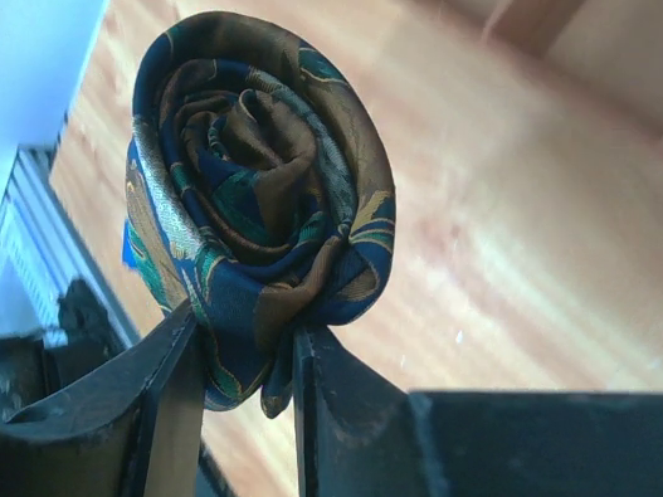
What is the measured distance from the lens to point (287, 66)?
14.5cm

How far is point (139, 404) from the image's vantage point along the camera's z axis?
0.07 metres

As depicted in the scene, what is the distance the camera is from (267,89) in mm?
145

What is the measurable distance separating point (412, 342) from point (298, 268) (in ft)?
0.70

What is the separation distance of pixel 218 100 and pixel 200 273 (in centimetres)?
5.1

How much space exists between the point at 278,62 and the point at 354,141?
0.03m

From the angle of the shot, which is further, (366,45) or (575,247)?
(366,45)

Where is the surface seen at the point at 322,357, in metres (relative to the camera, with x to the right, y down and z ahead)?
(-0.002, 0.020, 0.099)

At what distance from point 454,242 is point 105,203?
370mm

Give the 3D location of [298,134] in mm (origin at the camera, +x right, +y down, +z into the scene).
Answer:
(-9, -30, 140)

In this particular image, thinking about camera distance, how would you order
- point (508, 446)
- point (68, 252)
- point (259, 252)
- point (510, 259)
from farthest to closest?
point (68, 252)
point (510, 259)
point (259, 252)
point (508, 446)

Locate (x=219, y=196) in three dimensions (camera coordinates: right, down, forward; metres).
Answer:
(-0.027, -0.012, 0.128)

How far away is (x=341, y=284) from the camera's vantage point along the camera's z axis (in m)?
0.12

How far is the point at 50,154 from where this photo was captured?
2.154ft

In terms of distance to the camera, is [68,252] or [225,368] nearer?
[225,368]

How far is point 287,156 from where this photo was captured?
0.14 metres

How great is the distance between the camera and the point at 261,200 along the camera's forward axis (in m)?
0.13

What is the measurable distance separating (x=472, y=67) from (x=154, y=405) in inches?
10.58

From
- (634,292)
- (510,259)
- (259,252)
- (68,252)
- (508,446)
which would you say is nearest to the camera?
(508,446)

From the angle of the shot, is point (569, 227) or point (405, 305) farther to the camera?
point (405, 305)

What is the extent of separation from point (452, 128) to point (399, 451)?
28.6 centimetres

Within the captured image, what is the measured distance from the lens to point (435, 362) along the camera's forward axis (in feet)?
1.05

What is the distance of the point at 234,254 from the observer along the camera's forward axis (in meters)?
0.12
